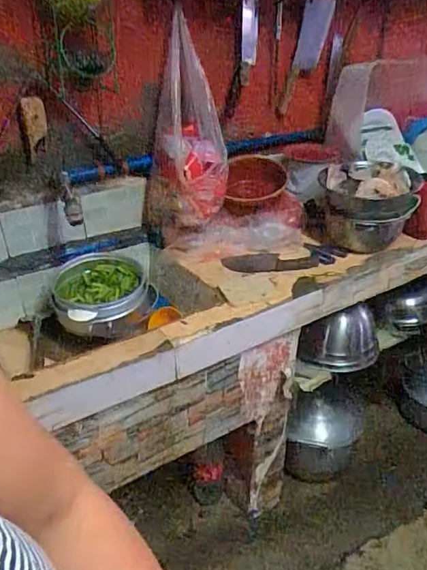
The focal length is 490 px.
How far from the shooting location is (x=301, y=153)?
5.001 feet

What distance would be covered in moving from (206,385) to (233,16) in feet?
2.93

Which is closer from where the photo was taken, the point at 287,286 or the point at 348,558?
the point at 287,286

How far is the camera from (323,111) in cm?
158.1

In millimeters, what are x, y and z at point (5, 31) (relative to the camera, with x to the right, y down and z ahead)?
(-434, -527, 1017)

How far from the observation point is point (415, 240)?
4.562ft

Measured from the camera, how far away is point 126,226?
4.409 feet

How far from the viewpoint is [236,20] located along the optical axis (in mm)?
1213

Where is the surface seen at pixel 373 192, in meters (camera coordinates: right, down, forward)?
(0.417, -0.241, 1.265)

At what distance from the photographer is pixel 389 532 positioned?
1500 millimetres

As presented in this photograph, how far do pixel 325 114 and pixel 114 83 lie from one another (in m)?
0.73

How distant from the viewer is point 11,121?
1.12 metres

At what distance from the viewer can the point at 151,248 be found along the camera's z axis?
1.34 m

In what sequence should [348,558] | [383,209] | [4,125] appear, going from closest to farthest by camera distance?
1. [4,125]
2. [383,209]
3. [348,558]

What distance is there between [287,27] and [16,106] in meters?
1.07

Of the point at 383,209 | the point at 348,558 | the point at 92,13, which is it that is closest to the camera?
the point at 92,13

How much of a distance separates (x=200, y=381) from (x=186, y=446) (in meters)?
0.22

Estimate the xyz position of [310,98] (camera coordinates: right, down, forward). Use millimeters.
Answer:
(312, -597, 1556)

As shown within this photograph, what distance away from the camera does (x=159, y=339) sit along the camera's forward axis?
1.01 meters

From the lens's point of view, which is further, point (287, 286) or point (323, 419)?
point (323, 419)

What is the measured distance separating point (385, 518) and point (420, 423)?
16.18 inches

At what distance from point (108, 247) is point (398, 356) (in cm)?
123.0

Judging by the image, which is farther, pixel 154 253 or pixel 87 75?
pixel 154 253
